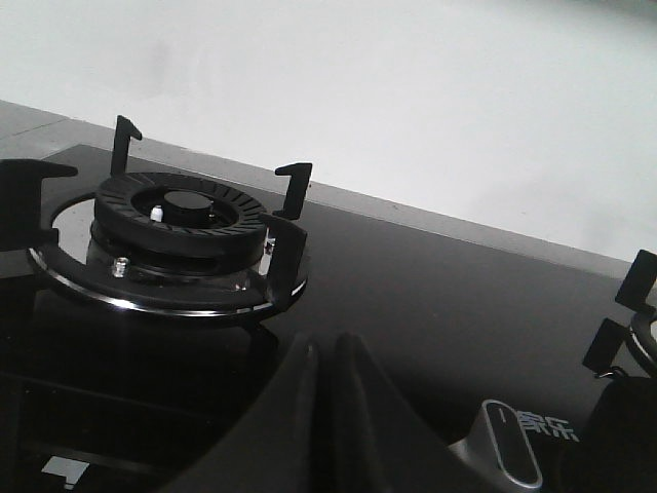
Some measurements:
What is the distance between the camera and the spot at (x=264, y=240), in millimeters?

346 mm

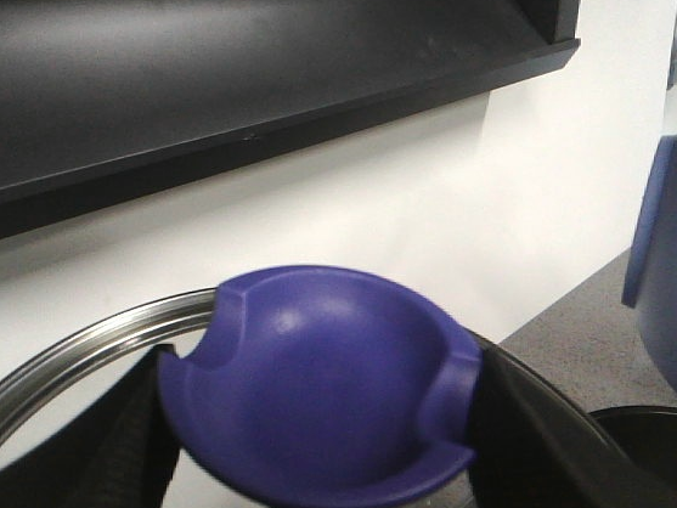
What is the distance between the camera and the spot at (x=9, y=501), in millimeters?

65 mm

